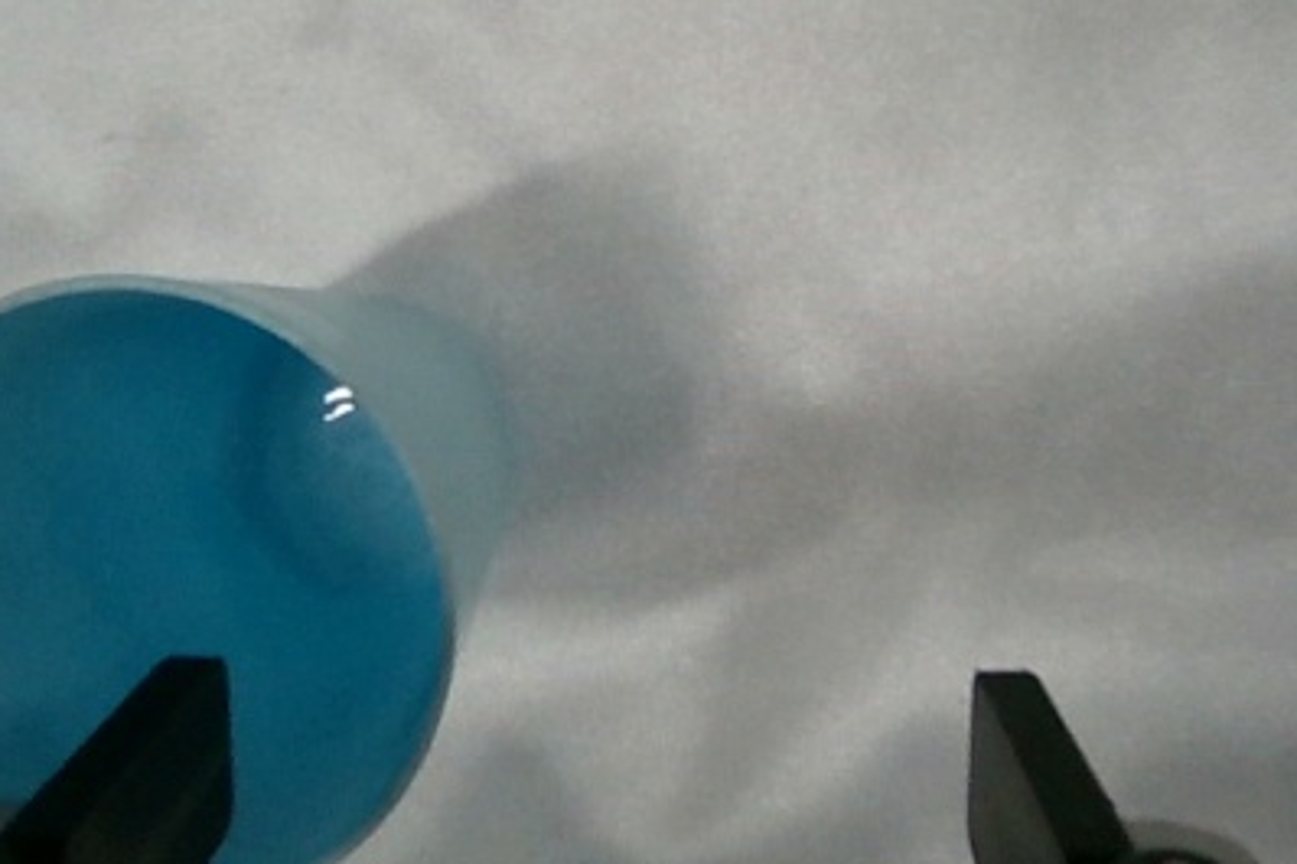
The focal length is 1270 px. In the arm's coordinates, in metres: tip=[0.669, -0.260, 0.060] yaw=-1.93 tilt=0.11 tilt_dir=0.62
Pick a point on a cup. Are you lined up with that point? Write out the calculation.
Cup: pixel (122, 578)
Where the gripper would land: (650, 598)
Offset right in the image: about -0.076 m
Offset up in the image: about 0.013 m
Image right, in the arm's axes = (cos(yaw), sin(yaw)) = (cos(-1.93), sin(-1.93)) = (-0.352, -0.936)
Image up, in the arm's axes = (-sin(yaw), cos(yaw)) = (0.936, -0.352)
Move = offset right * image right + offset up * image up = -0.076 * (-0.352, -0.936) + 0.013 * (0.936, -0.352) = (0.039, 0.067) m
New position = tip + move = (0.669, -0.260) + (0.039, 0.067) = (0.708, -0.193) m
Distance to move = sqrt(0.039^2 + 0.067^2) = 0.078 m
Lined up (within 0.02 m)? 0.078 >= 0.02, so no
